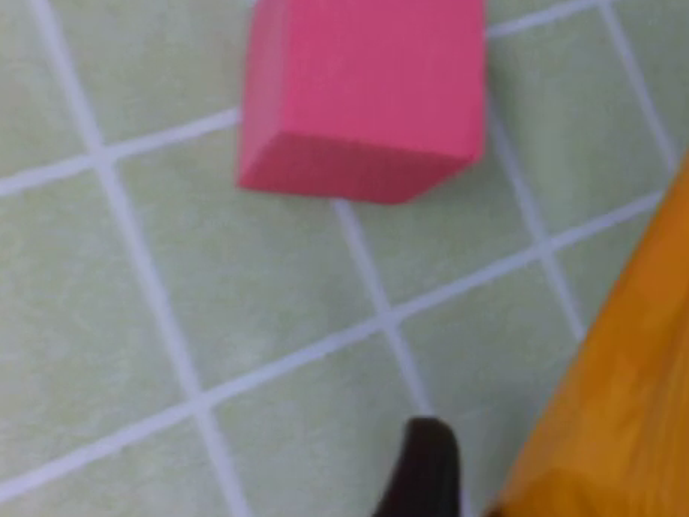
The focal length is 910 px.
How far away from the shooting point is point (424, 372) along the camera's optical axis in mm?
179

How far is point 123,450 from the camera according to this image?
15.9cm

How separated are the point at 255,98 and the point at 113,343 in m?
0.050

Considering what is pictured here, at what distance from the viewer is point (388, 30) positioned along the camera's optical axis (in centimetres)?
15.0

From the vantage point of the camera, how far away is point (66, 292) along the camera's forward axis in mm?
160

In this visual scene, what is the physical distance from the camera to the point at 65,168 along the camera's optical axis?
0.536 feet

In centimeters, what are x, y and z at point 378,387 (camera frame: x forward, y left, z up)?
(17.6, -0.7, -2.5)

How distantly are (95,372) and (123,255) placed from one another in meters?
0.021

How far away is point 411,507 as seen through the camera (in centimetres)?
9.3

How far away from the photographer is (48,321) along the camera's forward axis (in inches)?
6.24

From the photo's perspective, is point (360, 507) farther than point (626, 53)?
No

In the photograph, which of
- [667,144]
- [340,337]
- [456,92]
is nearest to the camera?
[456,92]

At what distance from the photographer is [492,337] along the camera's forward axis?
0.185 metres

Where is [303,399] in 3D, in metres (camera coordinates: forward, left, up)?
(0.171, 0.008, -0.026)

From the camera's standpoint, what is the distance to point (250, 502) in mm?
165

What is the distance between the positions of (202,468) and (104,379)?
0.076 ft

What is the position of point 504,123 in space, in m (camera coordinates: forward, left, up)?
(0.193, -0.034, 0.029)

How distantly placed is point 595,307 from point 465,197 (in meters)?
0.038

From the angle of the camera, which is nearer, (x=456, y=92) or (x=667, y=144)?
(x=456, y=92)

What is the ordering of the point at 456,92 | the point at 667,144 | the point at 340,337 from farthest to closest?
the point at 667,144 → the point at 340,337 → the point at 456,92

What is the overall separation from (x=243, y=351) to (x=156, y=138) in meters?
0.042

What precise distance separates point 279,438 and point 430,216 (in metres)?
0.054
